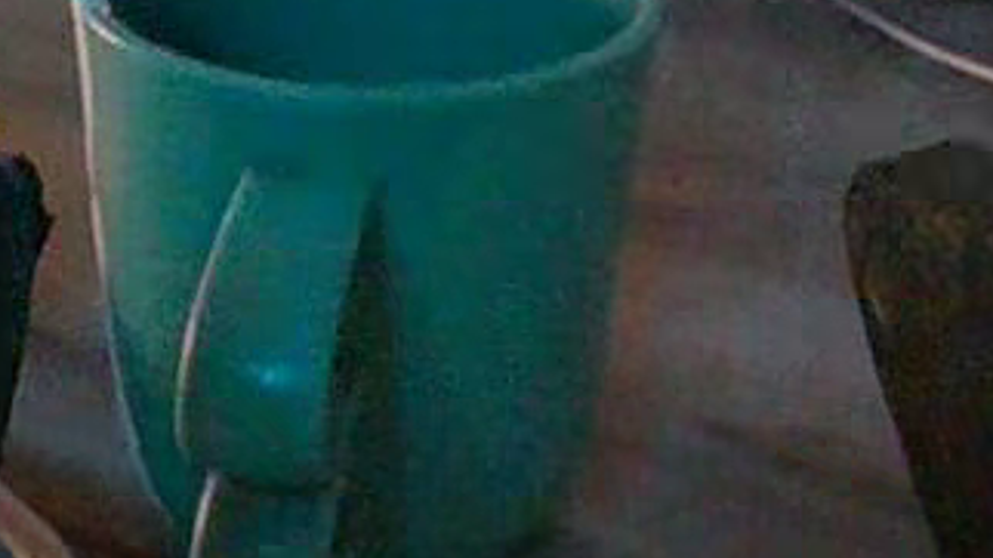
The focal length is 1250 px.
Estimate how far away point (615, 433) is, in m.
0.22
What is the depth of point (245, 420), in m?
0.12
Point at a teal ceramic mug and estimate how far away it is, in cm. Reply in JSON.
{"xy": [362, 103], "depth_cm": 13.5}
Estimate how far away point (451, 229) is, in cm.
14.2
